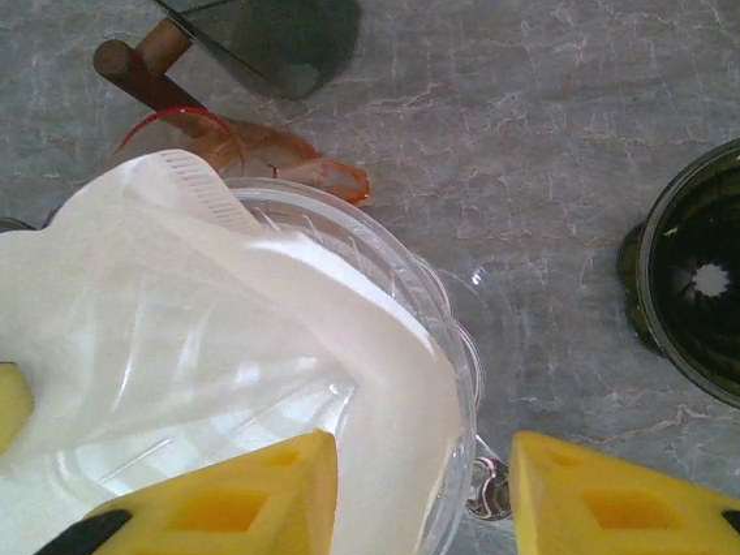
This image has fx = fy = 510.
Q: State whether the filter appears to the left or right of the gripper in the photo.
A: Left
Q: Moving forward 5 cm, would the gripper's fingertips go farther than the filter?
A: Yes
